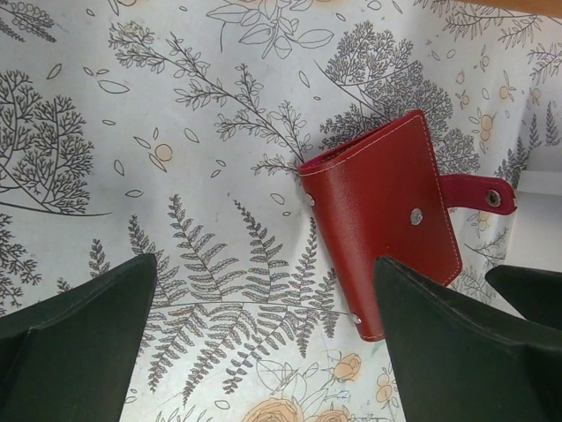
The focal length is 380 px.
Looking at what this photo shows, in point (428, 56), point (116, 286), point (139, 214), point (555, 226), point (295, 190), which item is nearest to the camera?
point (116, 286)

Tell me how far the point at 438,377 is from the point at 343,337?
130mm

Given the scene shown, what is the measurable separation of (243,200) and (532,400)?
138mm

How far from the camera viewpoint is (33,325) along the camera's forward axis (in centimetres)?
7.7

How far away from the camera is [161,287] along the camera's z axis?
0.556 feet

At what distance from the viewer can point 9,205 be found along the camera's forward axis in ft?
0.458

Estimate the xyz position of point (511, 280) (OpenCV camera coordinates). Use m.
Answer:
(0.123, 0.037, 0.205)

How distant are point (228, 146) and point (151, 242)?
0.055m

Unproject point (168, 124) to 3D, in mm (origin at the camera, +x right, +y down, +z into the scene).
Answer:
(-48, -37, 161)

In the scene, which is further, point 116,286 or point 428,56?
point 428,56

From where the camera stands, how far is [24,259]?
0.144 metres

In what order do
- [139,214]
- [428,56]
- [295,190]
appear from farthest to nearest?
[428,56] > [295,190] > [139,214]

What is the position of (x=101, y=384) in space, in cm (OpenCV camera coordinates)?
(-4.9, 4.7, 9.9)

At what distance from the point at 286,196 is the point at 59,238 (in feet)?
0.335

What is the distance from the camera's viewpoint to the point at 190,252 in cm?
17.3

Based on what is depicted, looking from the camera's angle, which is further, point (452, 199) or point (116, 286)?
point (452, 199)

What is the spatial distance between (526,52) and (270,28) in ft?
0.606

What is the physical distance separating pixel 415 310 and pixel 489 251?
7.46 inches

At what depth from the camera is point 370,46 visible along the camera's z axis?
7.84 inches

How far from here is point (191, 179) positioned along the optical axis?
0.168 meters

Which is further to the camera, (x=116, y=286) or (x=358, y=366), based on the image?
(x=358, y=366)

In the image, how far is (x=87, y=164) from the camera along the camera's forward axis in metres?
0.149

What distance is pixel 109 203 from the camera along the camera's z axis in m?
0.155
